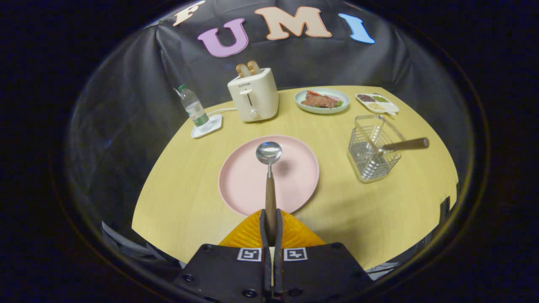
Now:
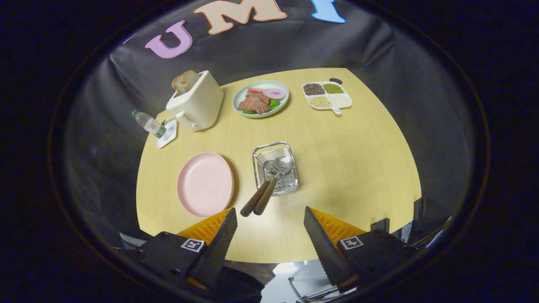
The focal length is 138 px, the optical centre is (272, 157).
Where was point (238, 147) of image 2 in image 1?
[307, 139]
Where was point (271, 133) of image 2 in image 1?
[343, 127]
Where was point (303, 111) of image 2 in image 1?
[363, 112]
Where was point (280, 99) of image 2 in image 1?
[342, 100]
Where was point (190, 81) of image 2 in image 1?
[255, 69]
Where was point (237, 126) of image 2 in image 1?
[301, 120]
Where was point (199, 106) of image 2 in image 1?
[267, 90]
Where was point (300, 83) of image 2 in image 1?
[352, 93]
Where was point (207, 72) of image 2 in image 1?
[269, 69]
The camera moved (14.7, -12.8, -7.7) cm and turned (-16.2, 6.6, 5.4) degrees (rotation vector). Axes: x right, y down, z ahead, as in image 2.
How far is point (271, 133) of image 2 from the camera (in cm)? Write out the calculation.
Match in image 1: (343, 127)
Lens distortion: too large to triangulate
Depth by eye ≈ 39.4 cm
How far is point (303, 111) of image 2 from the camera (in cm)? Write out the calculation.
Match in image 1: (363, 112)
Lens distortion: too large to triangulate
Depth by eye ≈ 40.7 cm
